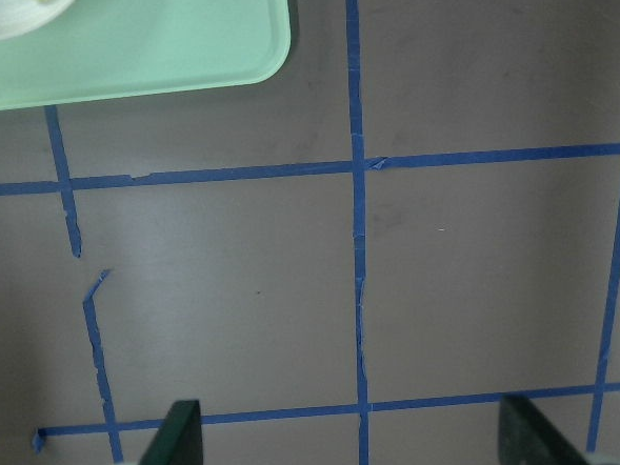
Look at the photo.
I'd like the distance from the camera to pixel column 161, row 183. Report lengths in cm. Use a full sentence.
The z-distance from the camera to pixel column 161, row 183 is 40.4 cm.
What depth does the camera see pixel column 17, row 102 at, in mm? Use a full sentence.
The distance from the camera to pixel column 17, row 102 is 369 mm.
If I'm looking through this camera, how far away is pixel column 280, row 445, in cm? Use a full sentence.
Measured from the camera, pixel column 280, row 445 is 48.7 cm away.
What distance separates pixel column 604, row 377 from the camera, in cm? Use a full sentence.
The range from the camera to pixel column 604, row 377 is 48.4 cm.
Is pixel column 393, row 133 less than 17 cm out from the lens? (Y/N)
N
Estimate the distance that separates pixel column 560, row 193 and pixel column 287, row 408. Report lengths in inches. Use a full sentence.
The straight-line distance between pixel column 560, row 193 and pixel column 287, row 408 is 12.6 in.
